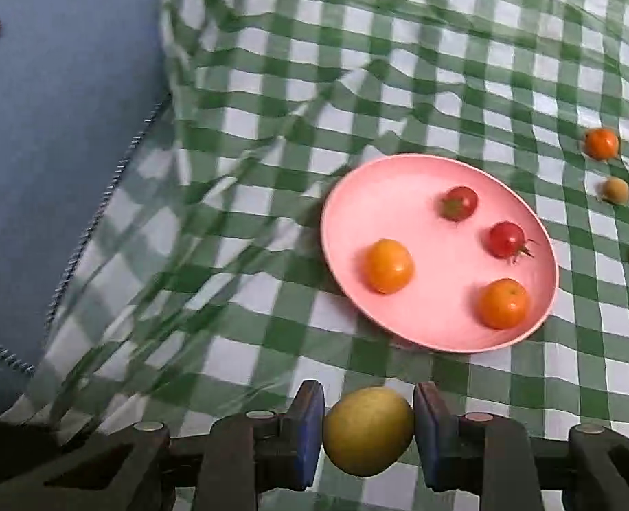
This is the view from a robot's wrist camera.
**Estimate depth: point (237,176). Report lengths in metres. Tell me briefly.**
The range from the camera to point (237,176) is 0.422m.

**between point (117,75) and point (454,31) which is further from camera
Tell me briefly.**
Measured from the camera, the farther of point (117,75) and point (454,31) is point (454,31).

**From this vantage point, how far off is point (266,365) in metres? Tell me briefly.**
Measured from the camera, point (266,365) is 0.339m away.

**Work out how far point (193,327) is from the camera's viewpoint. Report lengths in metres. Tell me briefly.**
Seen from the camera, point (193,327) lies at a depth of 0.342m.

**Please report the distance between the lens and point (139,43). Report lengths in metres. Tell me briefly.**
Seen from the camera, point (139,43) lies at a depth of 0.369m.

**i need the depth for point (452,444)
Report lengths in metres. Tell me briefly.**
In camera coordinates, point (452,444) has a depth of 0.098m.

